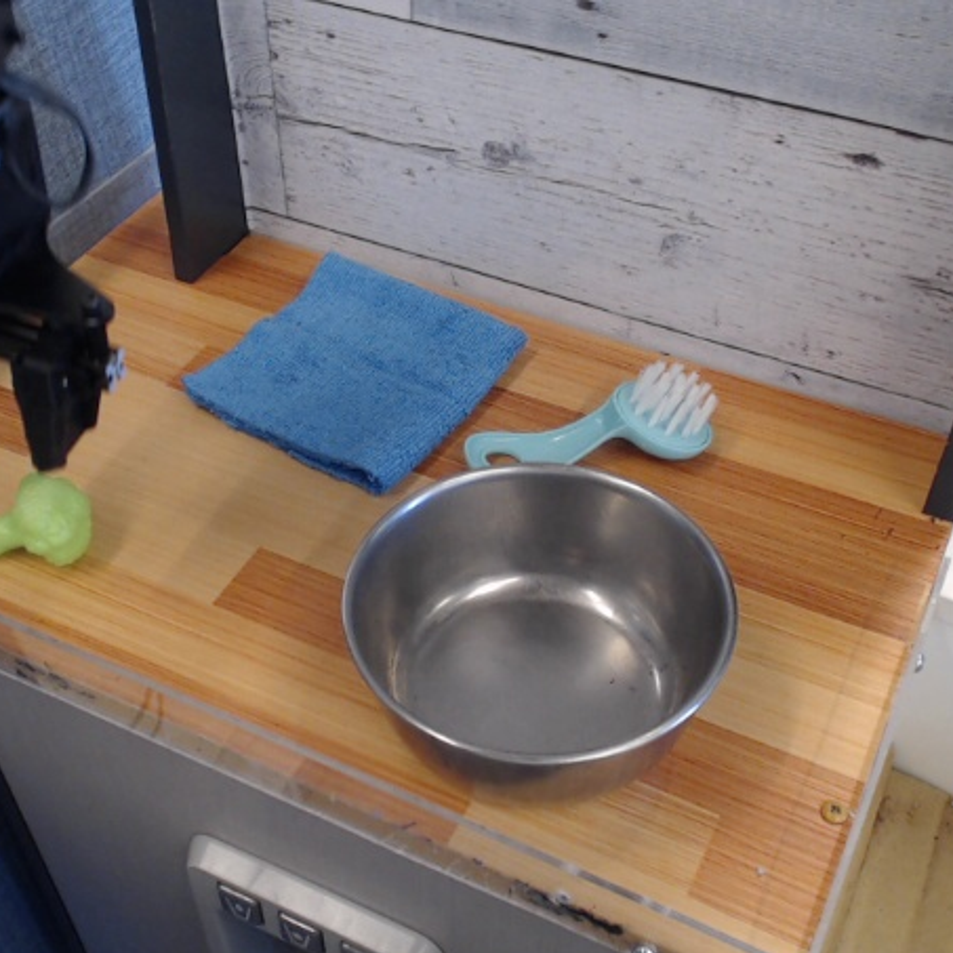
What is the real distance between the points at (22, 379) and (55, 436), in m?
0.023
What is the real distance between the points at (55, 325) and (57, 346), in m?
0.007
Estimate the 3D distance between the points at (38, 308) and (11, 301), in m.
0.008
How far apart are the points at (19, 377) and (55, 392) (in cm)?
1.1
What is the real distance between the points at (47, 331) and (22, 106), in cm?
6.4
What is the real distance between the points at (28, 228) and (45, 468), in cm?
7.6
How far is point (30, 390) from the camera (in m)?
0.381
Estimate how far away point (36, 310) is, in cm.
36.6
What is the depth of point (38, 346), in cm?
37.7
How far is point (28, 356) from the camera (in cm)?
37.4
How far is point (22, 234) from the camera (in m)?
0.383
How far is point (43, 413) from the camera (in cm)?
38.7
